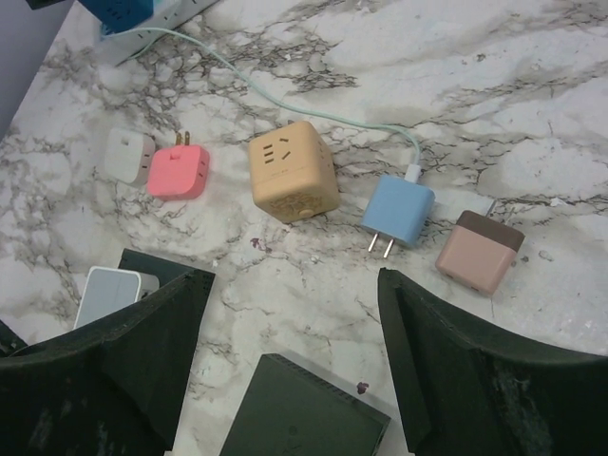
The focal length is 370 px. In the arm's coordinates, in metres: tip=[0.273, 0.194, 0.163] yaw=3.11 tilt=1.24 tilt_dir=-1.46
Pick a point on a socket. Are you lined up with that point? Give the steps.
Socket: pixel (294, 184)
Where the gripper would land if it went straight down: (379, 316)
Offset right in the image ≈ -0.040 m
Offset up in the image ≈ 0.090 m
Image right, in the arm's axes = (cos(yaw), sin(yaw)) = (cos(3.11), sin(3.11)) = (-1.000, 0.032)
Image up, in the arm's axes = (-sin(yaw), cos(yaw)) = (-0.032, -1.000)
Move = offset right * image right + offset up * image up = -0.040 * (-1.000, 0.032) + 0.090 * (-0.032, -1.000) = (0.037, -0.091) m
Target = tip + move = (0.273, 0.194) + (0.037, -0.091) = (0.310, 0.103) m
Distance to move = sqrt(0.037^2 + (-0.091)^2) = 0.098 m
Lined up (within 0.02 m)? 0.098 >= 0.02, so no
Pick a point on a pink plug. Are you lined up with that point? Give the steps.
Pink plug: pixel (180, 166)
Where the gripper would land if it went straight down: (379, 316)
Offset right in the image ≈ -0.186 m
Offset up in the image ≈ 0.158 m
Image right, in the arm's axes = (cos(yaw), sin(yaw)) = (cos(3.11), sin(3.11)) = (-1.000, 0.032)
Image up, in the arm's axes = (-sin(yaw), cos(yaw)) = (-0.032, -1.000)
Move = offset right * image right + offset up * image up = -0.186 * (-1.000, 0.032) + 0.158 * (-0.032, -1.000) = (0.181, -0.164) m
Target = tip + move = (0.273, 0.194) + (0.181, -0.164) = (0.454, 0.030) m
Distance to move = sqrt(0.181^2 + (-0.164)^2) = 0.244 m
Lined up (within 0.02 m)? 0.244 >= 0.02, so no
